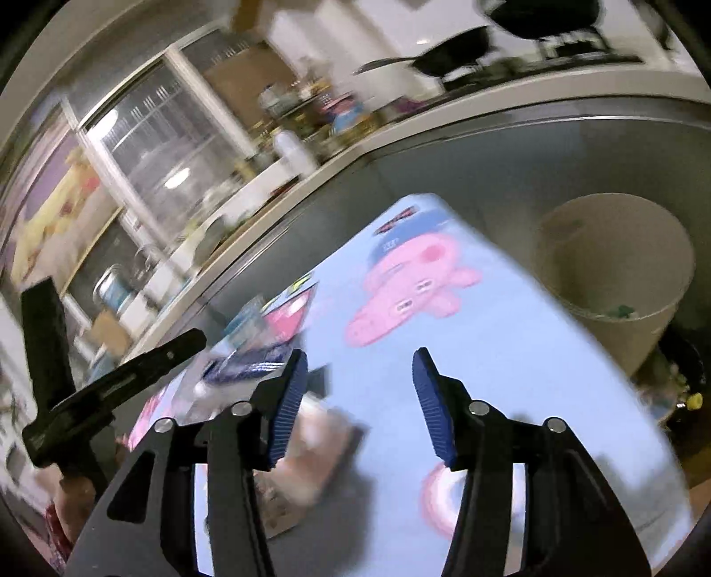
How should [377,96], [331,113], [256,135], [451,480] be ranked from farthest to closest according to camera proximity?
[256,135]
[377,96]
[331,113]
[451,480]

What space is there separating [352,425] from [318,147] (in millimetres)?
1175

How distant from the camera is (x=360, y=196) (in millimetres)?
958

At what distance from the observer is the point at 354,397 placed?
25.0 cm

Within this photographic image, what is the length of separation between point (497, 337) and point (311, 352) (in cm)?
22.9

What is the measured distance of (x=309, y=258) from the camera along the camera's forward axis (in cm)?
93.2

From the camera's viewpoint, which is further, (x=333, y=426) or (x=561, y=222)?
(x=561, y=222)

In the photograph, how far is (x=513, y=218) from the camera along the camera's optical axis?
0.59 metres

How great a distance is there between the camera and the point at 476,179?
0.61 m

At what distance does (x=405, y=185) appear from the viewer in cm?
88.2

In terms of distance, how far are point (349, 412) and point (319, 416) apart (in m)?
0.04

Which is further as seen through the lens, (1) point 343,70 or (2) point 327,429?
(1) point 343,70

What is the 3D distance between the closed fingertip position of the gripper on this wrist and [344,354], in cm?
17.8

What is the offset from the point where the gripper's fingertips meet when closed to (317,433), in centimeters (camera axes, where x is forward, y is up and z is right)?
(6.8, -7.9, -3.4)

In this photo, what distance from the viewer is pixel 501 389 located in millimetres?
170

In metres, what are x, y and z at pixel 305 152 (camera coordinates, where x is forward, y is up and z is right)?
(1.023, 0.569, -0.221)

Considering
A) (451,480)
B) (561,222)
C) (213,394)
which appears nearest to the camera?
(451,480)

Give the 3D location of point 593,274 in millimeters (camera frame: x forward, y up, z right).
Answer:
(292, 22, 347)

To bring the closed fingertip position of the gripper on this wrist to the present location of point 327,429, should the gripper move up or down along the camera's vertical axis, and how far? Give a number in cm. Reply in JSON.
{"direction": "down", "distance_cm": 7.7}

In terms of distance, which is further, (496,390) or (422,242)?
(422,242)

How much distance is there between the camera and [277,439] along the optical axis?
0.07 m

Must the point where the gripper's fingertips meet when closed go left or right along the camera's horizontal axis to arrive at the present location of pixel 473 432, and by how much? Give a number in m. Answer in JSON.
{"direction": "right", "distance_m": 0.035}

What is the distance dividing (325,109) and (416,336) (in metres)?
1.12

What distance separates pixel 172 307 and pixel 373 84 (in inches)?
52.65

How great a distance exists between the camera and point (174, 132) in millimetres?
1178

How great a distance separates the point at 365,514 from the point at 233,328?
28.2 cm

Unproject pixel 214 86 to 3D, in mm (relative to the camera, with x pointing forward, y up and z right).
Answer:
(1092, 1180, -833)
